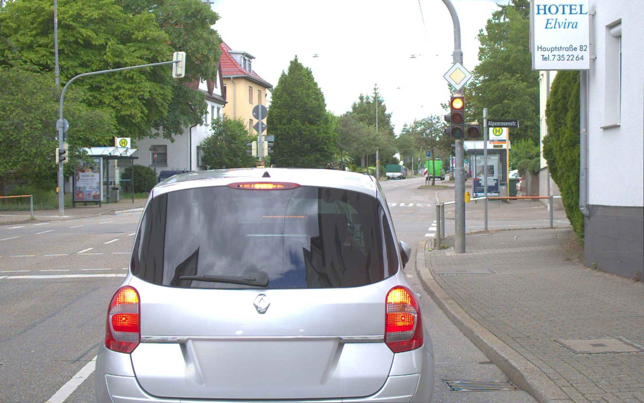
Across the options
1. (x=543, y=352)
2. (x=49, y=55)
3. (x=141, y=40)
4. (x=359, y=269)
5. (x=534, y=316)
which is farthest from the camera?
(x=141, y=40)

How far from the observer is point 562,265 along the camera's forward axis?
18.2 meters

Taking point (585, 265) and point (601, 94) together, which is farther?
point (585, 265)

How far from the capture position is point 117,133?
6159 cm

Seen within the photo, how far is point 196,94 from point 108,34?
7799 mm

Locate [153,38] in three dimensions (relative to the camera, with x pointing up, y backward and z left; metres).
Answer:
(8.85, -64.64, 9.38)

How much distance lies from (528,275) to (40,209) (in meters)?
36.7

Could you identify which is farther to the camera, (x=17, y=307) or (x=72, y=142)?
(x=72, y=142)

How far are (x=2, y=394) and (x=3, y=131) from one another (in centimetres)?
4314

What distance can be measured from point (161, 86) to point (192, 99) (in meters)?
6.15

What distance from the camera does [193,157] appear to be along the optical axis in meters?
79.3

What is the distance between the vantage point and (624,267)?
15.8 meters

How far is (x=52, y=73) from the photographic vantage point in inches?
2474

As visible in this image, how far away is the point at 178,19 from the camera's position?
224 feet

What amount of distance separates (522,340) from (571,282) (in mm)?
5297

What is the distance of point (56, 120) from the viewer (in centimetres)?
5070

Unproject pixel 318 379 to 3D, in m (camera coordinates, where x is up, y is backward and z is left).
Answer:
(-0.83, -5.25, 0.01)

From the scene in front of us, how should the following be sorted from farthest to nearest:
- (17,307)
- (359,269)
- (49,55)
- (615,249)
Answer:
(49,55) → (615,249) → (17,307) → (359,269)

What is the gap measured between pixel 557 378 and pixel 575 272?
29.1 ft

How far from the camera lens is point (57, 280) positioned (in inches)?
681

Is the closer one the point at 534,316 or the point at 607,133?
the point at 534,316

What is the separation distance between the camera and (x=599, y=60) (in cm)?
1655

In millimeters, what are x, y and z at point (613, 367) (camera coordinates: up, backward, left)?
(-1272, -8660, -2210)
